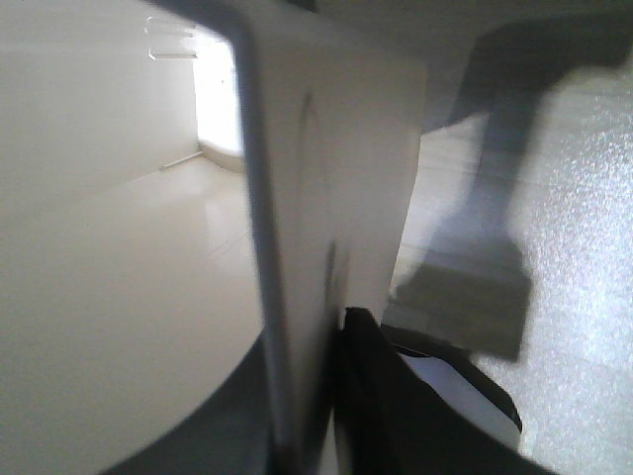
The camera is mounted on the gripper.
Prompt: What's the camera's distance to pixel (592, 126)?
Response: 60 cm

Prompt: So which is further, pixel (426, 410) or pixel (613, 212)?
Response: Pixel (613, 212)

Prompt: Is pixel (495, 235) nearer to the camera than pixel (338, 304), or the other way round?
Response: Pixel (338, 304)

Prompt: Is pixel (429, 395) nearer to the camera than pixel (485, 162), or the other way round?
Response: Pixel (429, 395)

